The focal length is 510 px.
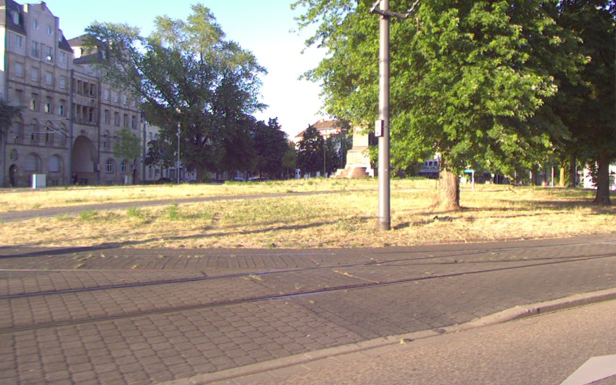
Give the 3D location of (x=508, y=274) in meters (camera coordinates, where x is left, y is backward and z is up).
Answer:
(-2.88, -7.47, -1.12)

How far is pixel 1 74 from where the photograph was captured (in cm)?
6388

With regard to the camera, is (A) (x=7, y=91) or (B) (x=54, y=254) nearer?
(B) (x=54, y=254)

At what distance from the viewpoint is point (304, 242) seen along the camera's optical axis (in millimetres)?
10372

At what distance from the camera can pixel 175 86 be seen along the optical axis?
58518 millimetres

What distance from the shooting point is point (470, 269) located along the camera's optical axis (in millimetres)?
7996

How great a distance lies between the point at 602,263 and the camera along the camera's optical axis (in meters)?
8.56

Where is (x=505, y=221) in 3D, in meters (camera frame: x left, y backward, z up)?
(-5.34, -13.96, -0.76)

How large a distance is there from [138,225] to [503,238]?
8727 mm

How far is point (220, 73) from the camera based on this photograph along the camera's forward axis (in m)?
63.0

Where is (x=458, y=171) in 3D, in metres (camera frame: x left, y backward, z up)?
(-4.16, -14.21, 0.56)

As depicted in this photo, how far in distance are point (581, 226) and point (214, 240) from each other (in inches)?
404

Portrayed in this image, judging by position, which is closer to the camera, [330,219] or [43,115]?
[330,219]

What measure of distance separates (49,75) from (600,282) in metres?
80.1

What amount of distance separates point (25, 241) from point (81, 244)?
1286mm

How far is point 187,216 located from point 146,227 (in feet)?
7.80

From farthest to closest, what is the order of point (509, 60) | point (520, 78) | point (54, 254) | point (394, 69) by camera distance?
point (394, 69)
point (509, 60)
point (520, 78)
point (54, 254)

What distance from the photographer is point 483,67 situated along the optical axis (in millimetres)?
13664

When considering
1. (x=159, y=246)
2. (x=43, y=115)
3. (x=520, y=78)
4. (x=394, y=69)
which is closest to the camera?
(x=159, y=246)

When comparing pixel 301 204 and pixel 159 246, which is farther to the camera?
pixel 301 204

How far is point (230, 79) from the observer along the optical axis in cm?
6448

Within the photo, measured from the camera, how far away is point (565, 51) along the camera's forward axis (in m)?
16.9

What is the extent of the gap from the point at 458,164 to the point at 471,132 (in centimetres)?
162
